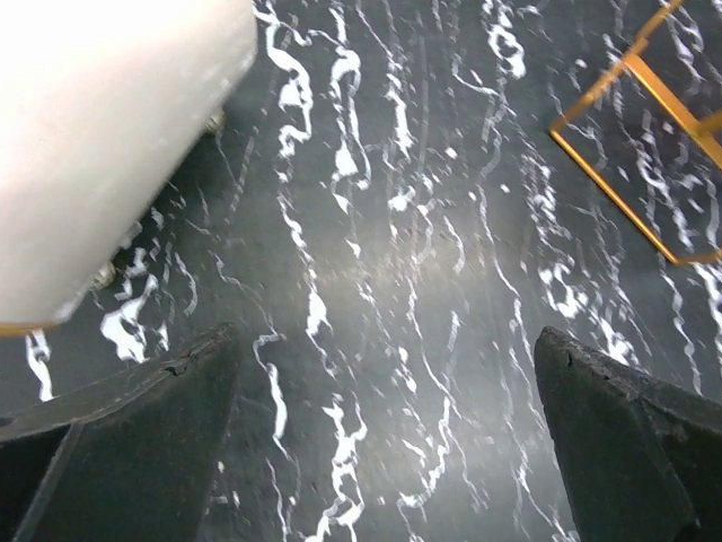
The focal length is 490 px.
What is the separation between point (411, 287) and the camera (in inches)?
13.84

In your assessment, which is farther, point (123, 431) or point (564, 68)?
point (564, 68)

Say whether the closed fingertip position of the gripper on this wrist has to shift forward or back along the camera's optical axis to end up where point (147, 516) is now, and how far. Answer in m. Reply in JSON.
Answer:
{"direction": "back", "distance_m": 0.054}

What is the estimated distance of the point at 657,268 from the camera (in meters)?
0.37

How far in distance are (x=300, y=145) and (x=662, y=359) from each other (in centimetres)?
32.2

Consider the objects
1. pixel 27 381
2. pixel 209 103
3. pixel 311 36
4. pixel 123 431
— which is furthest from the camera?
pixel 311 36

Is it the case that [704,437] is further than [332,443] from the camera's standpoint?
No

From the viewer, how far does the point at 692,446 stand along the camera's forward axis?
68mm

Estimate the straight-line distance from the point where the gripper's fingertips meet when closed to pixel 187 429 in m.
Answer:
0.06

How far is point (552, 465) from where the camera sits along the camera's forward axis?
0.35 metres

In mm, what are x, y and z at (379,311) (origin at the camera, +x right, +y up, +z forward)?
(14, -28, 348)

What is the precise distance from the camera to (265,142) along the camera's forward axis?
35.1 cm

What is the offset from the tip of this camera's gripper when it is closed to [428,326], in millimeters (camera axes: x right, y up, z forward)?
(41, -21, 201)

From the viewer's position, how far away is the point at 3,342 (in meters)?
0.32

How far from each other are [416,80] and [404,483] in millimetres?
294

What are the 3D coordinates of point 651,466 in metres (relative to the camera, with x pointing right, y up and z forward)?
(0.049, -0.033, 0.079)

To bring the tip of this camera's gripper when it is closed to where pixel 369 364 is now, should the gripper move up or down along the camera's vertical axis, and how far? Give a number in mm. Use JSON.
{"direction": "down", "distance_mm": 46}

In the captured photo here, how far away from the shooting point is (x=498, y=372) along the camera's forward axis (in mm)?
352

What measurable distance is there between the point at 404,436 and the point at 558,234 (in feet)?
0.63

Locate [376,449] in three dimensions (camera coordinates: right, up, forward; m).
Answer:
(0.011, -0.125, 0.339)

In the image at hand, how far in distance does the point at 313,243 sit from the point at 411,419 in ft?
0.47

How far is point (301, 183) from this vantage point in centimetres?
35.1

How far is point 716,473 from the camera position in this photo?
0.204 ft

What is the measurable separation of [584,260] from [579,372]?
0.935 ft

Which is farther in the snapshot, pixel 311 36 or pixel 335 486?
pixel 311 36

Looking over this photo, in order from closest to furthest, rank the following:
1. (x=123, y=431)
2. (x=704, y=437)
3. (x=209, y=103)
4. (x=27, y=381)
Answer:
(x=704, y=437), (x=123, y=431), (x=209, y=103), (x=27, y=381)

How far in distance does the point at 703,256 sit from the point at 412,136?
0.26 metres
